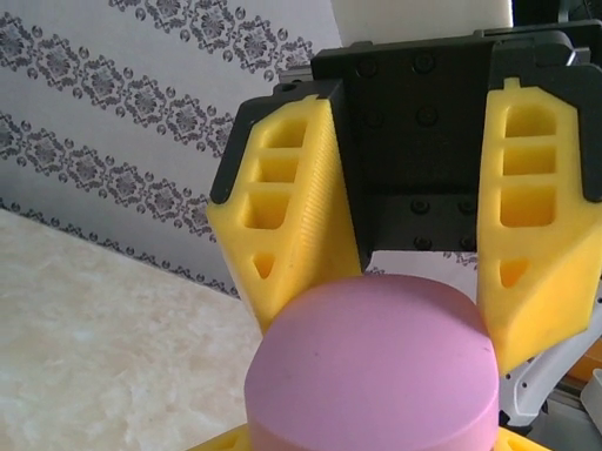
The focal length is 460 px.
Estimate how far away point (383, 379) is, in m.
0.070
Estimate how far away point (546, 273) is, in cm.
8.4
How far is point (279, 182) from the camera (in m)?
0.117
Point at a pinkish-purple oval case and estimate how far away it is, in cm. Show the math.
Position in the image: (372, 382)
Endpoints: (246, 397), (496, 397)
Size in the image = 496 − 246 = 250 px
Actual size ≈ 3.8 cm
Distance from the camera = focal length × actual size ÷ size in the image = 460 × 3.8 ÷ 250 = 7.0 cm
